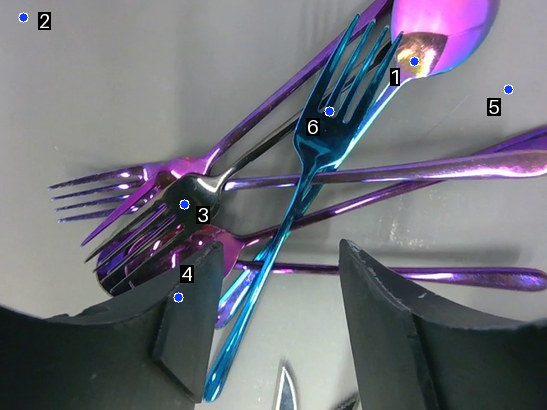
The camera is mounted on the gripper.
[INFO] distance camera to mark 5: 14.1 cm
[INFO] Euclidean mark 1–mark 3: 11.0 cm
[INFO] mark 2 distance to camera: 14.2 cm
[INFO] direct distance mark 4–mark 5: 15.5 cm
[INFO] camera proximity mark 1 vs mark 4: mark 4
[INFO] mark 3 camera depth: 14.7 cm
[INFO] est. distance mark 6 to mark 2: 13.7 cm
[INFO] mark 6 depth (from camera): 13.2 cm
